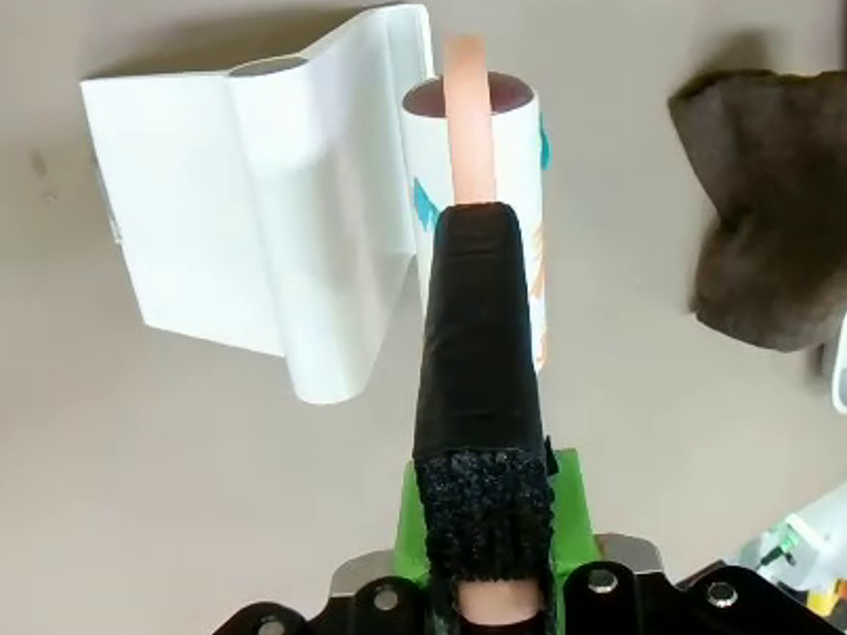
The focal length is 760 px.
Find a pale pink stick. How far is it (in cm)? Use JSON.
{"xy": [463, 55], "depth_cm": 19.1}
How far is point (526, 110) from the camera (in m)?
0.206
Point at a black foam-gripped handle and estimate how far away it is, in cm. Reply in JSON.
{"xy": [478, 375], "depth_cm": 12.3}
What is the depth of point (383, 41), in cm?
26.1
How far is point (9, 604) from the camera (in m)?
0.313
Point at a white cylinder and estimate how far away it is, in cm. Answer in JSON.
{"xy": [520, 139], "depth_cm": 20.6}
